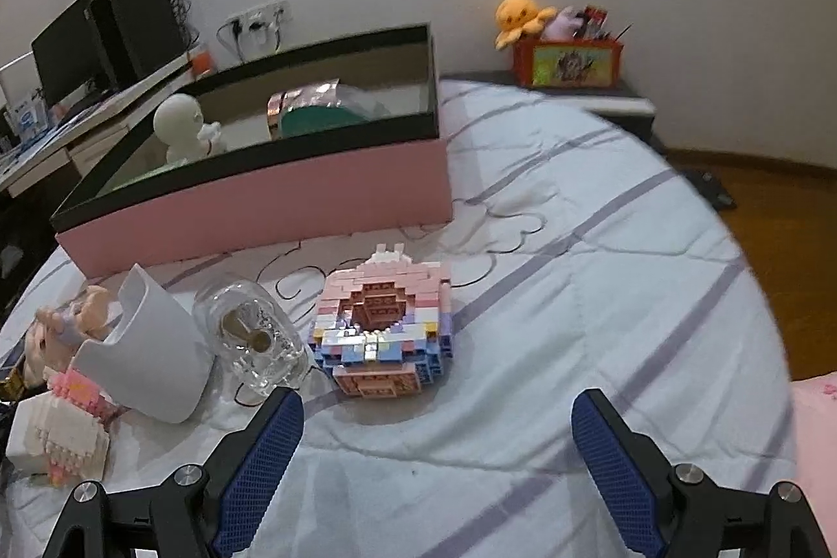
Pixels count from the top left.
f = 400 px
Question: Is the 3 cm opening of the gripper wide enough for the pastel brick model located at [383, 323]? Yes or no?
Answer: No.

Question: To put the pastel brick model where the white holder located at [153, 364] is, should it go right or left in the photo?
Answer: left

